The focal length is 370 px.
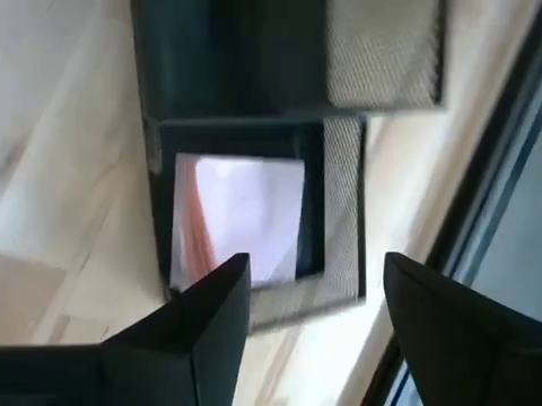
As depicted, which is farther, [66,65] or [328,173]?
[328,173]

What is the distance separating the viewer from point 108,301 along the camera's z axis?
0.201 metres

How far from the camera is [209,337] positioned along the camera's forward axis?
2.63 inches

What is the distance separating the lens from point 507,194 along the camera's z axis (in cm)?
30.9

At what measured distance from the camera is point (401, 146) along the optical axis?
25.9cm

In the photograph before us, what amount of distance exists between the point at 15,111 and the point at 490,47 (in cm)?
31.6

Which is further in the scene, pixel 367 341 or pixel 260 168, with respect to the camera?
pixel 367 341

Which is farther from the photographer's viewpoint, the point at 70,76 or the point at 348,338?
the point at 348,338

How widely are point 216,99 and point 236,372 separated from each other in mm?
150

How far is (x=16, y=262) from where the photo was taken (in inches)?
7.11

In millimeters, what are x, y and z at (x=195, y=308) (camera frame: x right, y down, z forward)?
(-14, 20, 71)

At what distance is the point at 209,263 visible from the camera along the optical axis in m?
0.199

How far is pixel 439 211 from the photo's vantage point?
285mm

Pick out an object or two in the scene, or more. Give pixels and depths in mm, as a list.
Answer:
- organizer [343,197]: 244 mm

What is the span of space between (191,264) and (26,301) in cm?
8.1

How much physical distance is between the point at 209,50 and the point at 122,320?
0.154 metres

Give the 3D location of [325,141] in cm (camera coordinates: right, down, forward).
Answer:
(3.5, -3.9, 23.0)

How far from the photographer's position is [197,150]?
20.1 centimetres
